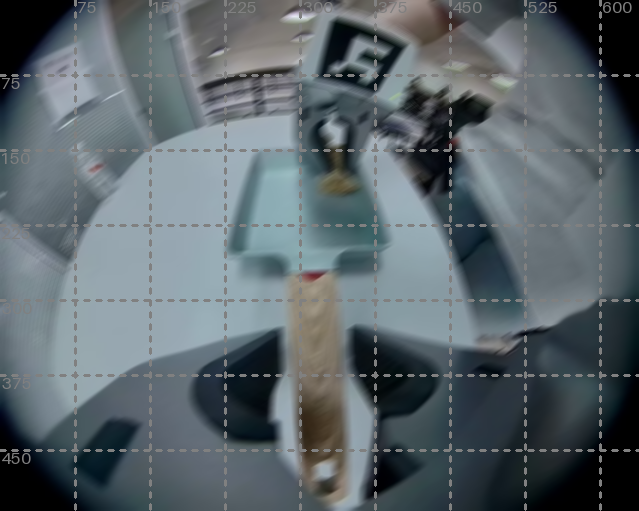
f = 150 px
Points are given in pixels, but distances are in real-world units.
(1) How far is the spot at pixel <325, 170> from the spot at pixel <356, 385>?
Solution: 0.265 m
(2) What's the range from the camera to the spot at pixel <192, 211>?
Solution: 0.197 m
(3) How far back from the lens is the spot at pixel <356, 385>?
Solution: 0.114 m
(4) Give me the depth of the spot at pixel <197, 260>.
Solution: 0.162 m
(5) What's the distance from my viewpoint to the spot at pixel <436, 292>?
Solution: 0.163 m
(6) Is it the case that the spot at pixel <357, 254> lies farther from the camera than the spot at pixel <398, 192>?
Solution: No
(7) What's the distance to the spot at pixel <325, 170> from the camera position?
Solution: 0.202 m
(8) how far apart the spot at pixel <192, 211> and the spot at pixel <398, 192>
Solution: 0.356 m
